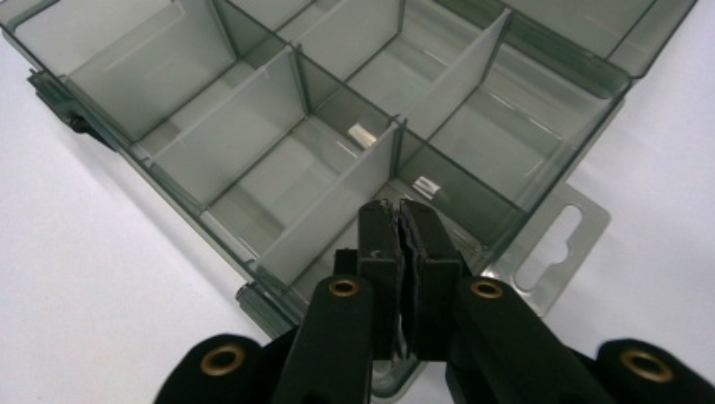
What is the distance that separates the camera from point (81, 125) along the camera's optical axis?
13.5 centimetres

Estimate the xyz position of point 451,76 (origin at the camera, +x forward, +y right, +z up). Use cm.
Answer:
(12.4, 3.2, 4.3)

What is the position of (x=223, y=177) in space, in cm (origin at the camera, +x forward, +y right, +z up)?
(14.3, -5.2, 0.9)

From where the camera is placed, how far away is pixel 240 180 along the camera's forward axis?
15.2 centimetres

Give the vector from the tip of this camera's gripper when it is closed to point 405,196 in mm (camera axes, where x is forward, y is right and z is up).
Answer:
(34, 10, 9)

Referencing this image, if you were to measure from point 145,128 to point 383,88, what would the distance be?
10.6 cm

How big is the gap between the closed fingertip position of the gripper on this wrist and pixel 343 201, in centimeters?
1.7

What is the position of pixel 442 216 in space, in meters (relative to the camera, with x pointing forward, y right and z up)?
(0.144, 0.034, -0.006)

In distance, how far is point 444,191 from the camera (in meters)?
0.127

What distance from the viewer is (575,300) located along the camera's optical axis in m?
0.132

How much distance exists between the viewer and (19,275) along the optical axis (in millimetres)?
142

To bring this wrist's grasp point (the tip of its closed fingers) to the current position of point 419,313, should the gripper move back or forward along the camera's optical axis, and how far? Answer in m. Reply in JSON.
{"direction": "back", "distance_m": 0.042}

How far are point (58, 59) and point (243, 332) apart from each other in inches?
5.50

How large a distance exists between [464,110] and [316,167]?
0.069m

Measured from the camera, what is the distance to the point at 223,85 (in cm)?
17.0

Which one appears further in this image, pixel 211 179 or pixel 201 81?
pixel 201 81

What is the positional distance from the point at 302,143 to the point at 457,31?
9.2 cm

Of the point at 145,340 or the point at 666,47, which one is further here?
the point at 666,47

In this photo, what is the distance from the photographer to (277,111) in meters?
0.143

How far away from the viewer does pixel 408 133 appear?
0.373ft

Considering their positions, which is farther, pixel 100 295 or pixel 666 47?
pixel 666 47

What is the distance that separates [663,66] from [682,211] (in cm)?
7.1

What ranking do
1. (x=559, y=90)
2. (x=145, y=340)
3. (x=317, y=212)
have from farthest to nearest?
(x=559, y=90), (x=145, y=340), (x=317, y=212)

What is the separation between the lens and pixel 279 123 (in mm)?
149

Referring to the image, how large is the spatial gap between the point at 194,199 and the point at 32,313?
7.4 cm

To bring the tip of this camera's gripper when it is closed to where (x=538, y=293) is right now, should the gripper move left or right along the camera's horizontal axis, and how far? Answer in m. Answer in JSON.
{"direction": "right", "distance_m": 0.041}

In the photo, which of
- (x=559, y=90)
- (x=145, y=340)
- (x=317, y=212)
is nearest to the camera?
(x=317, y=212)
